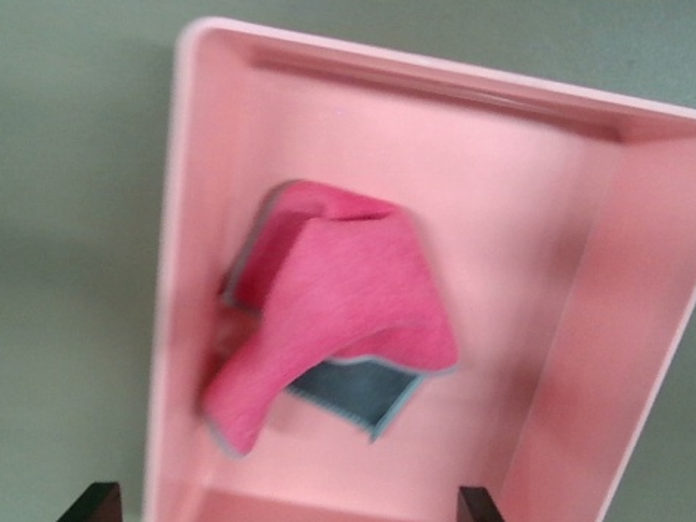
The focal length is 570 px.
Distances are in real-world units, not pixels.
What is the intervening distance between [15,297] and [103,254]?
0.070m

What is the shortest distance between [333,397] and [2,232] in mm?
238

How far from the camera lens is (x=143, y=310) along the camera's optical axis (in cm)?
37.0

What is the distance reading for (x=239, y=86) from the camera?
314mm

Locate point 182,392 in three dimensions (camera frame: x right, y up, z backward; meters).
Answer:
(-0.093, -0.074, -0.313)

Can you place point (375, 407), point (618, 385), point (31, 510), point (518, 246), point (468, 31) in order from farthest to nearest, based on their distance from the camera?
1. point (31, 510)
2. point (375, 407)
3. point (518, 246)
4. point (468, 31)
5. point (618, 385)

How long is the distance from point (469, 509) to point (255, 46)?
0.218 meters

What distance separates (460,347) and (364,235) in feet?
0.385

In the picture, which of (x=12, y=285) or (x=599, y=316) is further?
(x=12, y=285)

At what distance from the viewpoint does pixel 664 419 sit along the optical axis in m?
0.394

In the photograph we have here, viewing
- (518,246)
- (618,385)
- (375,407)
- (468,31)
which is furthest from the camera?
(375,407)

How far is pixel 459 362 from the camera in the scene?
381 millimetres

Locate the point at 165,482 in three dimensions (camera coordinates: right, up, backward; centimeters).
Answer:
(-10.2, -12.5, -31.1)

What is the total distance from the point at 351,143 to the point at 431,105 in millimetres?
50

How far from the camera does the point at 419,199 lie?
34.9 centimetres

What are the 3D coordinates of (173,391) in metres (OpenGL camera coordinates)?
(-0.091, -0.068, -0.292)

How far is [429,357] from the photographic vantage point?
341 millimetres

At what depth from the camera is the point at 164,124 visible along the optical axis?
33.6 centimetres

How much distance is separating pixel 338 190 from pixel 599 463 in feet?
0.681

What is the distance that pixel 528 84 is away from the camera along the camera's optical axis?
0.782ft

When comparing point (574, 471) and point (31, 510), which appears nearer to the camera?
point (574, 471)

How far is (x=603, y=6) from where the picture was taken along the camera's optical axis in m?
0.318
